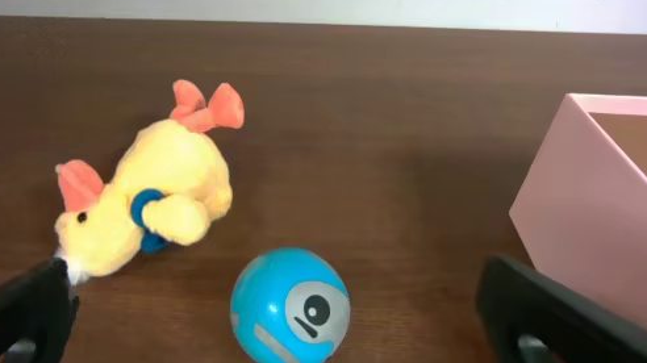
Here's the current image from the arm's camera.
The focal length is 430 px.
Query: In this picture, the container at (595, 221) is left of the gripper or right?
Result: Right
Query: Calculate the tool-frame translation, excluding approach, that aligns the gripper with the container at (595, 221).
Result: Right 17.0 centimetres, down 7.3 centimetres
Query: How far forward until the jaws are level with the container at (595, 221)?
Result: 11.2 centimetres
